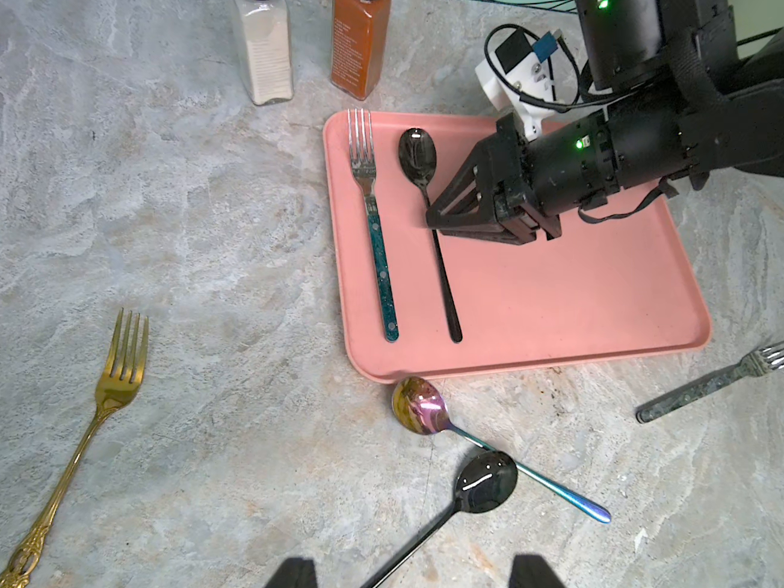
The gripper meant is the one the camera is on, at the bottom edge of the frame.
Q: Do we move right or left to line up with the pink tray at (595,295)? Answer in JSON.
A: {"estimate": "right"}
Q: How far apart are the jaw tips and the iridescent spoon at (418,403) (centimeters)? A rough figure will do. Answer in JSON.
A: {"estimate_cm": 22}
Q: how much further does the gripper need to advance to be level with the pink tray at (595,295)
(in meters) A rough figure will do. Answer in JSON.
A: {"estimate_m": 0.32}
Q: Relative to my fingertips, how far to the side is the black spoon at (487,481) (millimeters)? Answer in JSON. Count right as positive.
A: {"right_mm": 56}
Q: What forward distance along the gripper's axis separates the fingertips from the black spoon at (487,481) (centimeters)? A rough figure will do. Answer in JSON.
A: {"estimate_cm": 17}
